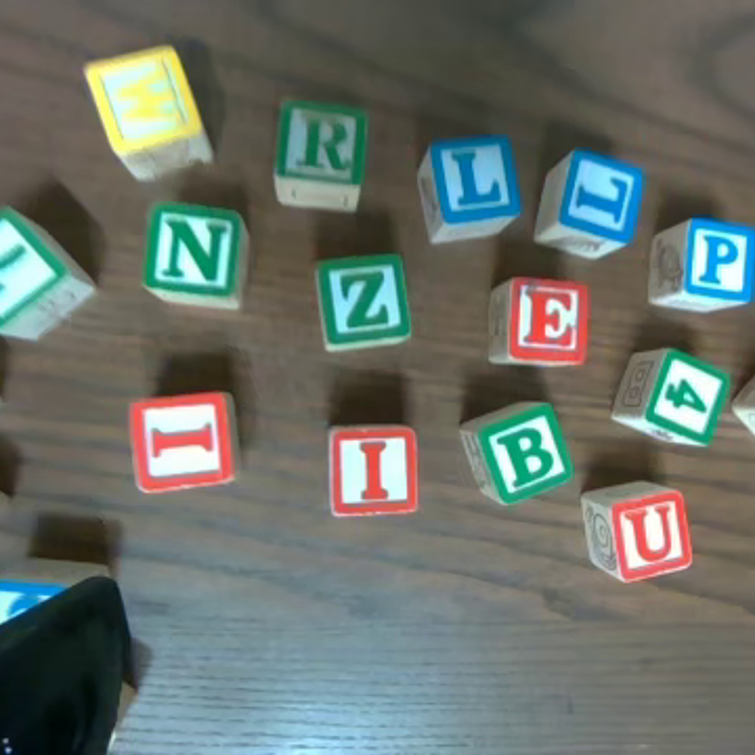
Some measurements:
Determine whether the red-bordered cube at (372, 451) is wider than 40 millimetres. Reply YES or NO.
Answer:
NO
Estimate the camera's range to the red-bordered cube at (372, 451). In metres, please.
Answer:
Depth: 0.238 metres.
